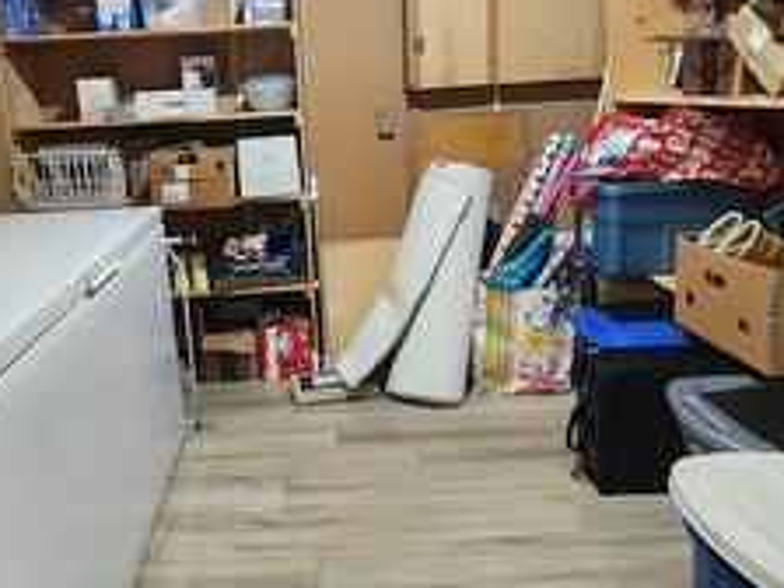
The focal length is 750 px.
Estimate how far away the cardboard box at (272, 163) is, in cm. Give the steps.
Edges: (270, 135), (270, 200)
Real size: about 25.6 cm
Size in the image = 200 - 135 = 65 px
Distance = focal length * real size / size in the image = 750 * 25.6 / 65 = 295.4 cm
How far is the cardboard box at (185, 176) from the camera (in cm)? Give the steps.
Edges: (146, 176), (235, 176)
Real size: about 34.3 cm
Size in the image = 235 - 146 = 89 px
Distance = focal length * real size / size in the image = 750 * 34.3 / 89 = 289.0 cm
